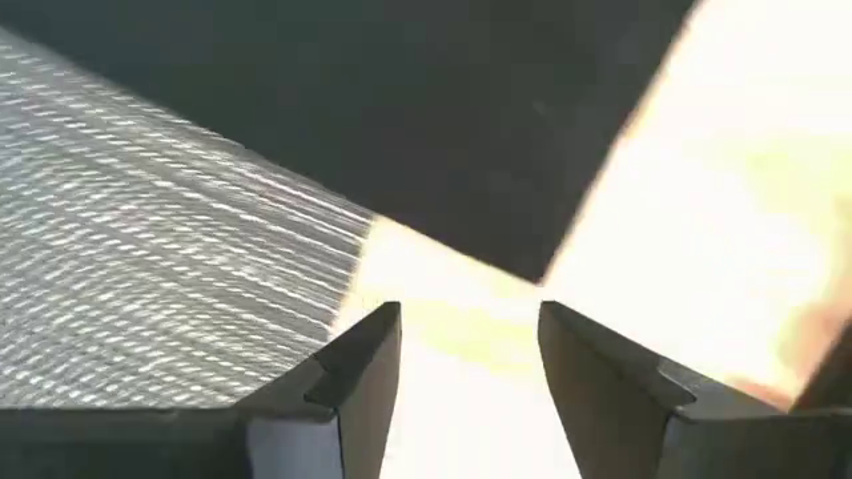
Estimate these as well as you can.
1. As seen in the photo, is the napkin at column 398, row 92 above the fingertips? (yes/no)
Yes.
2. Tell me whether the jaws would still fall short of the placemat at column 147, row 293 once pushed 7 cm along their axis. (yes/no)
No.
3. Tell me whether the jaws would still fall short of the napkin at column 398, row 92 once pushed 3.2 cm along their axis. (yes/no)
Yes.
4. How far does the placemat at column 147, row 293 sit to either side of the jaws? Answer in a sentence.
Measured left/right from the fingertips, the placemat at column 147, row 293 sits 116 mm to the left.
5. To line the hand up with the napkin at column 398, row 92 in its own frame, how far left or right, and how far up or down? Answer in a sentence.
Aligning the claw with the napkin at column 398, row 92 in the tool frame takes 20 mm to the left and 52 mm up.
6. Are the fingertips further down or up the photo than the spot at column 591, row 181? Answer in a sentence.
The fingertips are further down in the photo.
